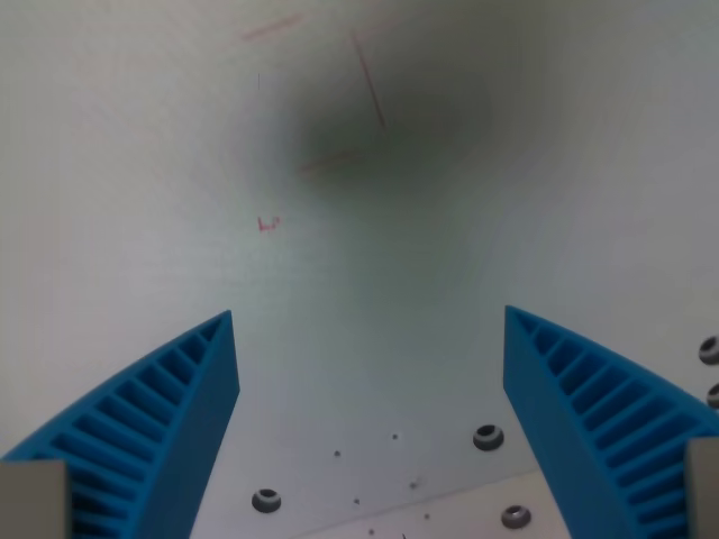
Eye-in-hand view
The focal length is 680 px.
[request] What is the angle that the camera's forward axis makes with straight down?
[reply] 20°
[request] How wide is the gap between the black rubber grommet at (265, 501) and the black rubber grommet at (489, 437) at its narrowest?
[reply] 0.12 metres
